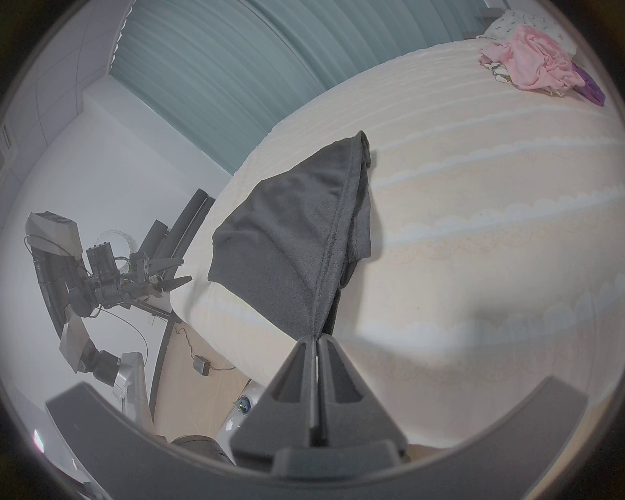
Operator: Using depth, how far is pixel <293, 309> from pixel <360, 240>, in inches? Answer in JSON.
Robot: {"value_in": 3.1}
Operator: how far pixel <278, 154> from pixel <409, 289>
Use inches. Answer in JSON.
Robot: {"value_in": 22.1}
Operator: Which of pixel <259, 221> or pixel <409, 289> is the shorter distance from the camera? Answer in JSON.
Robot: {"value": "pixel <409, 289>"}
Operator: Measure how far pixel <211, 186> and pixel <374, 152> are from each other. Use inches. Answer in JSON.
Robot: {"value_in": 93.3}
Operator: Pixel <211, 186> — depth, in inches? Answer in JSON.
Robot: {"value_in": 76.9}
